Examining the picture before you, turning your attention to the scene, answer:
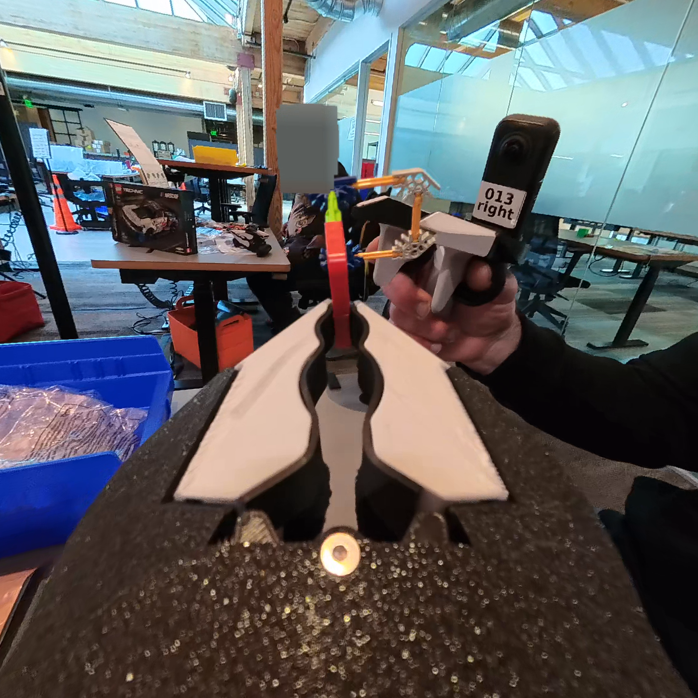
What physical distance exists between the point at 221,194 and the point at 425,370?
275.7 centimetres

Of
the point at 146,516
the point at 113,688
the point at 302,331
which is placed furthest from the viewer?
the point at 302,331

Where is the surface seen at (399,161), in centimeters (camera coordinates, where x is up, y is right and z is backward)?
(206.0, 56.7, -361.6)

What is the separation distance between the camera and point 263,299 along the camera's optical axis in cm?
190.5

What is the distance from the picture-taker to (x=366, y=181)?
0.512 ft

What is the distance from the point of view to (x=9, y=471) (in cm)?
23.4

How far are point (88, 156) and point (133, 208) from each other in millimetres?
5058

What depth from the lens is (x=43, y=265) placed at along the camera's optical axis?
1079 mm

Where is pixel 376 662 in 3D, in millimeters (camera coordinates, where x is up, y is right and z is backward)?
(-38, 3, -42)

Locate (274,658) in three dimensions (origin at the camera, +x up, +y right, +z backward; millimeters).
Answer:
(-38, -9, -42)

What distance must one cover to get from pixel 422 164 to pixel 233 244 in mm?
2359

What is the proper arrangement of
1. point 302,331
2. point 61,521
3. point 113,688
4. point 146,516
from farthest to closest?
point 61,521
point 302,331
point 146,516
point 113,688

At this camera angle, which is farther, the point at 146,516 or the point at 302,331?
the point at 302,331

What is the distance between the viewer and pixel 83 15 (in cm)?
455.5

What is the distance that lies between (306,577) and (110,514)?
1.52 inches

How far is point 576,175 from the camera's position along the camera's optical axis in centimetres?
177.7

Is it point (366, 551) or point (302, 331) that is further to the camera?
point (302, 331)

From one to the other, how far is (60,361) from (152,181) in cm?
163.9

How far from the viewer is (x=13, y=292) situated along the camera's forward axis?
2024 millimetres

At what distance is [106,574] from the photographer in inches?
2.10

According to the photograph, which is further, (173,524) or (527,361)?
(527,361)

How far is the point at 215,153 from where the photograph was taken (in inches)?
87.47

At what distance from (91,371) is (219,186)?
2.370 meters
